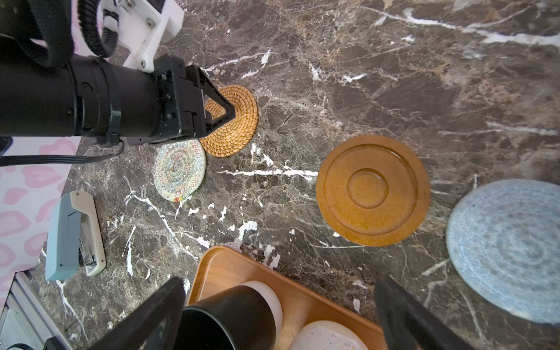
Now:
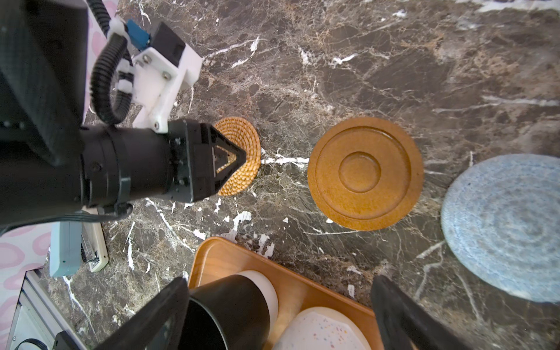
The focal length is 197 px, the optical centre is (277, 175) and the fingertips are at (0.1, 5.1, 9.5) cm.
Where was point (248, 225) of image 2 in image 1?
[253, 235]
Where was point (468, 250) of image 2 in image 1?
[472, 269]
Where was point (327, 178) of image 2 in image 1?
[336, 192]
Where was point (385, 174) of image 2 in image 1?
[393, 192]
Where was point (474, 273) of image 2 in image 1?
[477, 292]
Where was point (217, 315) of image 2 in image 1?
[226, 324]
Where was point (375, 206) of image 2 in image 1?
[382, 223]
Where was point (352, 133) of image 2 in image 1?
[361, 150]
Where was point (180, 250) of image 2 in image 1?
[182, 258]
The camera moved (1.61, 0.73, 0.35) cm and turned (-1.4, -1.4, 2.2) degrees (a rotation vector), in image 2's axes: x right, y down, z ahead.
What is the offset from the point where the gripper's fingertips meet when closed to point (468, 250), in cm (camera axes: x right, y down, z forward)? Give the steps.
Same point in image 1: (472, 269)
Lens distortion: small
Without the rotation = (472, 269) rotated by (1.4, 1.4, -2.2) degrees = (483, 258)
Disparity in x = 483 - 468 = 15 px
Pixels from centre = 483 - 277 = 206 px
Depth = (focal length * move right - pixels from centre * move ahead) / disparity = (197 * 1.61 - 206 * 0.35) / 15 = (317.17 - 72.1) / 15 = 245.07 / 15 = 16.3 cm
Right of the camera ≈ 15.9 cm
Down from the camera ≈ 5.8 cm
From the fingertips = (right, down, depth) - fingertips = (15.9, 5.8, 16.3) - (0.1, 5.1, 9.5) = (15.8, 0.7, 6.8) cm
Between the fingers? no
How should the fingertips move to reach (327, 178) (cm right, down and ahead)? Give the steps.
Same point in image 1: (336, 192)
Lens distortion: small, but non-square pixels can throw off triangulation
Depth ≈ 21.6 cm
Right of the camera = (x - centre x) * depth / focal length = (327 - 277) * 21.6 / 197 = 5.5 cm
Down from the camera = (y - centre y) * depth / focal length = (178 - 175) * 21.6 / 197 = 0.3 cm
From the fingertips = (right, down, depth) - fingertips = (5.5, 0.3, 21.6) - (0.1, 5.1, 9.5) = (5.4, -4.8, 12.1) cm
Between the fingers? no
